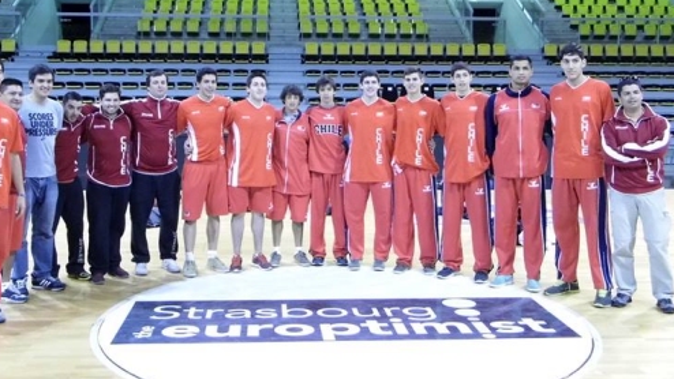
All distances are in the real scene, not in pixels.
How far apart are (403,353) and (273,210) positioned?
2.50m

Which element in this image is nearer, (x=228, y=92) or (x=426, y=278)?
(x=426, y=278)

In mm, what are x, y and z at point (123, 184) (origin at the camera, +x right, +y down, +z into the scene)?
(-1628, -36, 5924)

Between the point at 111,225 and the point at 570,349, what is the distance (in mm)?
3511

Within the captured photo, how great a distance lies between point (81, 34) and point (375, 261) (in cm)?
1201

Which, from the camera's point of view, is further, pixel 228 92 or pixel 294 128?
pixel 228 92

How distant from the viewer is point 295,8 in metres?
18.4

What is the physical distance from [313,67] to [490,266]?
10584 millimetres

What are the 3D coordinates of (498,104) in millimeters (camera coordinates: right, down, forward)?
(1178, -623, 5754)

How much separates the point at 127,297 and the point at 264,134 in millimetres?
1659

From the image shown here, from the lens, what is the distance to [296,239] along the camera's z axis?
667 cm

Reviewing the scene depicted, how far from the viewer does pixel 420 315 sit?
4977 millimetres

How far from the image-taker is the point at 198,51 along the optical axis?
15982 mm

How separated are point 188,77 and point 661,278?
447 inches

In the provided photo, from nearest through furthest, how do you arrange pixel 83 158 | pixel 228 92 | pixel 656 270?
pixel 656 270 → pixel 83 158 → pixel 228 92

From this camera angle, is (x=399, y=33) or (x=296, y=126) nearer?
(x=296, y=126)

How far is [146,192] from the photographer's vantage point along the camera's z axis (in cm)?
607

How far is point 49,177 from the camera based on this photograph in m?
5.52

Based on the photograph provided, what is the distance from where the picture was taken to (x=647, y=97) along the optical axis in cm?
1603

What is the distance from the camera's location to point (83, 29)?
16.3m

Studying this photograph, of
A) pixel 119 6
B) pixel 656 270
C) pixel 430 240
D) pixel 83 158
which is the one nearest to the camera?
pixel 656 270

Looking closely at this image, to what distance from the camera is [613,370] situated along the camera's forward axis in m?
4.09

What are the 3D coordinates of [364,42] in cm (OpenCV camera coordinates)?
(59, -308, 1642)
